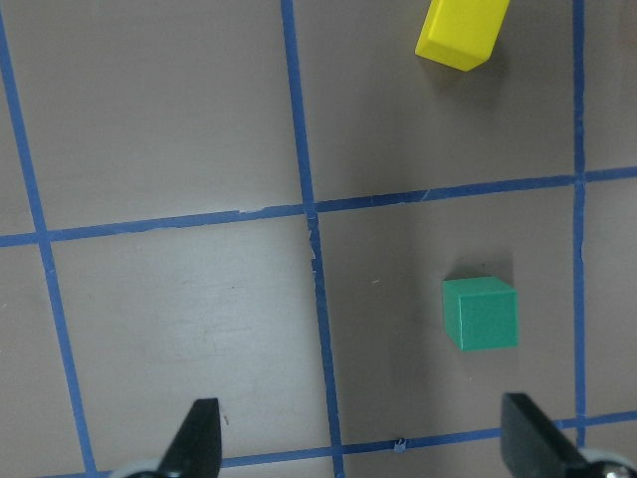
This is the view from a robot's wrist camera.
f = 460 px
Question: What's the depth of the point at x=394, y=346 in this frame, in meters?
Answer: 0.437

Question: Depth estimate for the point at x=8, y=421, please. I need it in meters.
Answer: 0.441

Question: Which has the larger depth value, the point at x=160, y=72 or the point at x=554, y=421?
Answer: point at x=554, y=421

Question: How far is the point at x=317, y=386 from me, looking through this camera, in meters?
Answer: 0.442

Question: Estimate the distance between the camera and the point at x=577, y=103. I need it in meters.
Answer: 0.403

